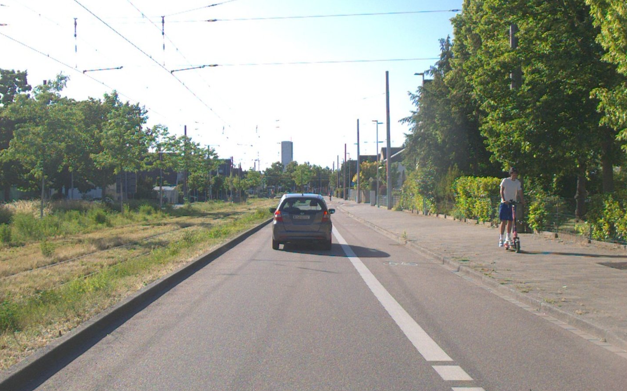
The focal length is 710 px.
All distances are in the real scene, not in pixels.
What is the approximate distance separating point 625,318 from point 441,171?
31983mm

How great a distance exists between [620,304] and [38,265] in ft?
39.6

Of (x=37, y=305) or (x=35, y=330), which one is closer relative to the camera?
(x=35, y=330)

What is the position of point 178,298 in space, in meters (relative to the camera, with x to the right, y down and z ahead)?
(-1.92, 1.39, 10.10)

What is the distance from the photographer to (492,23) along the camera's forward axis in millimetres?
18925

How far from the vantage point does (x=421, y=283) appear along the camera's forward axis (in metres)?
12.1

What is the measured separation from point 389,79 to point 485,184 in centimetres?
3624

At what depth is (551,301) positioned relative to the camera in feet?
30.9

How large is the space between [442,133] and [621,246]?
22.5 m

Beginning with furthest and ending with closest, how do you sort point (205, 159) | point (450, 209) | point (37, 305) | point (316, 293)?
1. point (205, 159)
2. point (450, 209)
3. point (316, 293)
4. point (37, 305)

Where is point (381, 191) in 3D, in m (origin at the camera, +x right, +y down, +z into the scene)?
(7.05, -0.37, 74.05)

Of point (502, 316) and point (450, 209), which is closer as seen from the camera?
point (502, 316)

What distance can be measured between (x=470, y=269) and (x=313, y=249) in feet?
20.2

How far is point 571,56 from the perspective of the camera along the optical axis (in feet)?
59.0

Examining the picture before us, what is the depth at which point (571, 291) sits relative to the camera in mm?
10268

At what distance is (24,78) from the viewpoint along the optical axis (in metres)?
62.1

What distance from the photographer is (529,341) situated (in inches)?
291

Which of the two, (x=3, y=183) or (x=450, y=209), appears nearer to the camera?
(x=450, y=209)

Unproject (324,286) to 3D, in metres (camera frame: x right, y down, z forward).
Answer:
(0.18, 1.41, 11.59)

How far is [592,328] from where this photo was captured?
804 centimetres

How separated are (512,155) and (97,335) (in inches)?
638

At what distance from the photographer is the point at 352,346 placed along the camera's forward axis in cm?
714

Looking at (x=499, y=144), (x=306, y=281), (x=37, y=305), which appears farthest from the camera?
(x=499, y=144)
